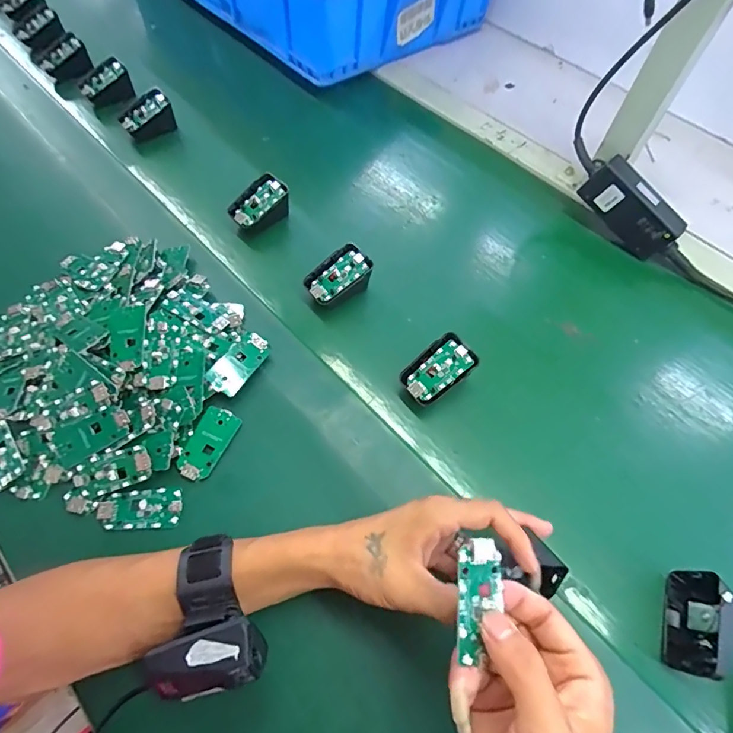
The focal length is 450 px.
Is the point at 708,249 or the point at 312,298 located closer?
the point at 312,298

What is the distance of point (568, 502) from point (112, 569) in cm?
37.4

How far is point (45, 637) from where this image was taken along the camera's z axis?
0.272m

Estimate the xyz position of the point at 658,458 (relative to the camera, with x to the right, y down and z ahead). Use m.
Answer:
(0.273, 0.086, 0.420)

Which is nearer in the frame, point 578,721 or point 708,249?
point 578,721

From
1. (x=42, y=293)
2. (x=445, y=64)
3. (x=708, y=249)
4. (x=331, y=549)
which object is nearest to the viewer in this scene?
(x=331, y=549)

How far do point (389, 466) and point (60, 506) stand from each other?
0.273 meters

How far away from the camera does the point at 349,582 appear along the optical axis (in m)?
0.286

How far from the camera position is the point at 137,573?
0.963 ft

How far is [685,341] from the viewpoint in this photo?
48.3cm

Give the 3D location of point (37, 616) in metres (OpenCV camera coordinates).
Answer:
(-0.200, 0.152, 0.273)

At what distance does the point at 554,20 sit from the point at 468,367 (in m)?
0.721

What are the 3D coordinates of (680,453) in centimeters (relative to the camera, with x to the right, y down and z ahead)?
(29.4, 8.2, 42.1)

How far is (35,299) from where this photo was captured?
45.7cm

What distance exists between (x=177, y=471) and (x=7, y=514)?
142mm

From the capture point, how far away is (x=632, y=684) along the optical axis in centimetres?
32.2

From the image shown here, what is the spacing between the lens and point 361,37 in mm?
643

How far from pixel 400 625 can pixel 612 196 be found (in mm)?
495

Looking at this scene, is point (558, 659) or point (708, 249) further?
point (708, 249)

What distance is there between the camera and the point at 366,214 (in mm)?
560

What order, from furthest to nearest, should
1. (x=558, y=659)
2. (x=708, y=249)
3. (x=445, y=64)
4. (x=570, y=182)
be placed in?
(x=445, y=64) → (x=570, y=182) → (x=708, y=249) → (x=558, y=659)

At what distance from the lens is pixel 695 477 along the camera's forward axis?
1.348ft

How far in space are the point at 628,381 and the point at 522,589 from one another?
0.910 ft
